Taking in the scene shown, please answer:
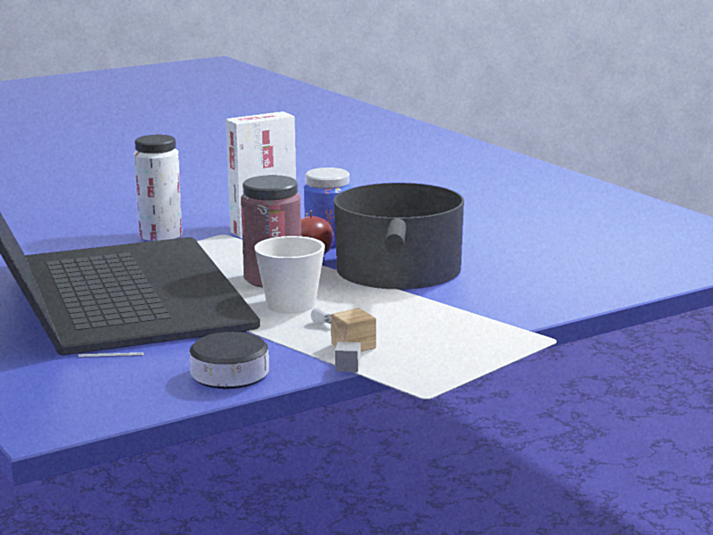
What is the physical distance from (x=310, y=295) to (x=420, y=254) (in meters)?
0.159

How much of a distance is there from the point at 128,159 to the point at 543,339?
41.53 inches

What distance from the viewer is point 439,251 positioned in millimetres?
1767

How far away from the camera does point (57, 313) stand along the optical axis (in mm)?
1663

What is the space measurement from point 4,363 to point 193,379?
223 mm

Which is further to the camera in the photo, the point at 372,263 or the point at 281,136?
the point at 281,136

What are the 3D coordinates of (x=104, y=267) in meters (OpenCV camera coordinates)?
(-0.329, -0.001, 1.822)

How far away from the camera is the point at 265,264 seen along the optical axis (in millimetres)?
1670

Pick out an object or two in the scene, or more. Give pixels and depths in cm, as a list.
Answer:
- jar (158, 187): 193.1 cm
- cube (354, 328): 155.7 cm

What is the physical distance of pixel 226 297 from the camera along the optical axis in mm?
1711

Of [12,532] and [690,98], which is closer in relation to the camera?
[12,532]

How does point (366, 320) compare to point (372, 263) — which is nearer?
point (366, 320)

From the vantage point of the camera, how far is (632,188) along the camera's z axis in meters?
4.131

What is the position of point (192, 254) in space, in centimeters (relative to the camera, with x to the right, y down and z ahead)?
(-22.0, -1.7, 187.1)

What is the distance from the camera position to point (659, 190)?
413.4 centimetres

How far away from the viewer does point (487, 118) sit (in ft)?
13.299

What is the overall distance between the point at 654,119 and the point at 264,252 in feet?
8.467

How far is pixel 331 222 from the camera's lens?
6.298 feet
